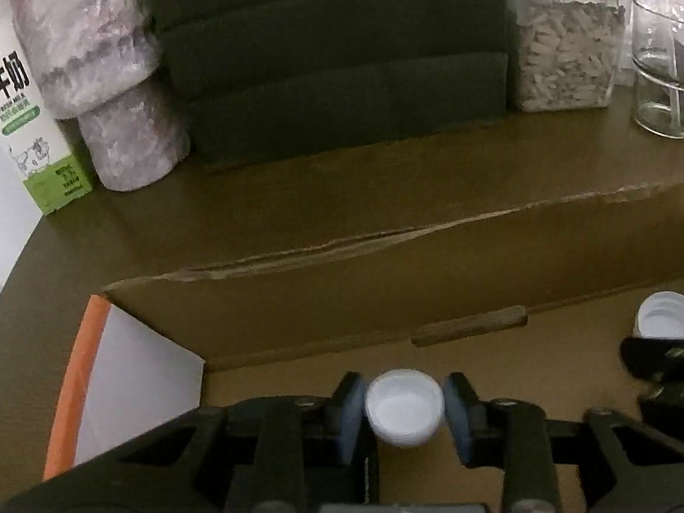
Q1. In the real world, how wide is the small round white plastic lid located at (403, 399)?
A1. 23 mm

